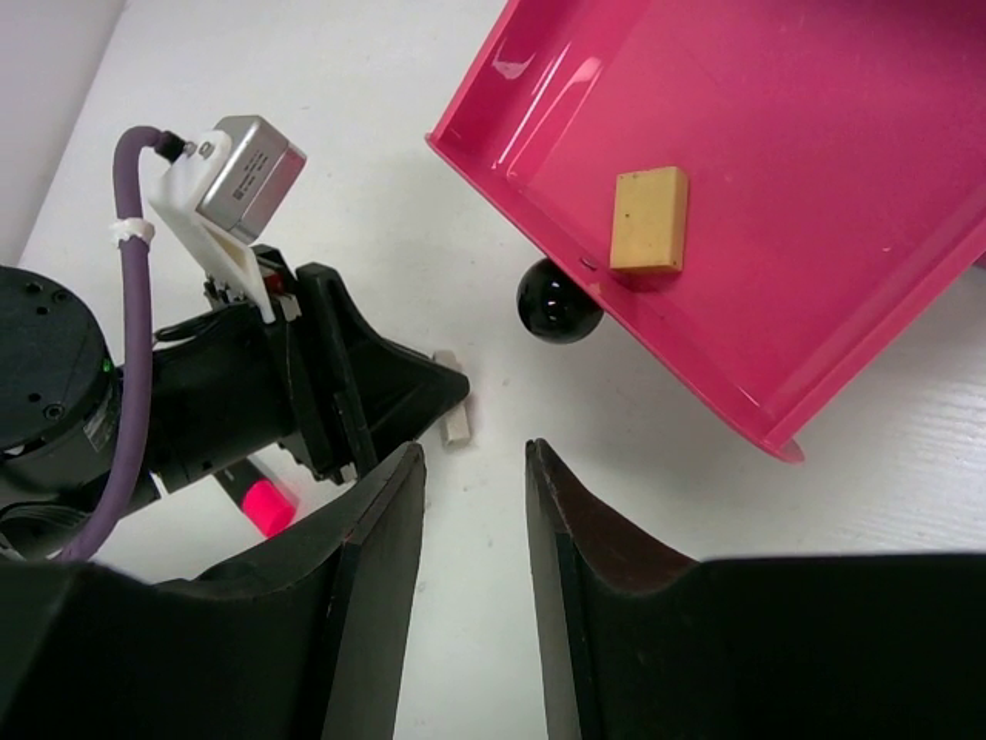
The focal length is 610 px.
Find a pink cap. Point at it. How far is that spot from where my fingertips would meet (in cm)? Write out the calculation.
Where the fingertips would meet: pixel (474, 453), depth ≈ 14.9 cm
Pink cap: pixel (265, 507), depth ≈ 39.0 cm
Forward = object depth − fingertip depth = 39.0 − 14.9 = 24.1 cm
Right of the fingertips ≈ -14.3 cm
Down from the fingertips ≈ 6.6 cm
Distance = √(forward² + right² + down²) = √(24.1² + (-14.3)² + 6.6²) = 28.8 cm
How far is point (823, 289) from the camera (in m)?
0.17
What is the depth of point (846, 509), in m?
0.25
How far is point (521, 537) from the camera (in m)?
0.32
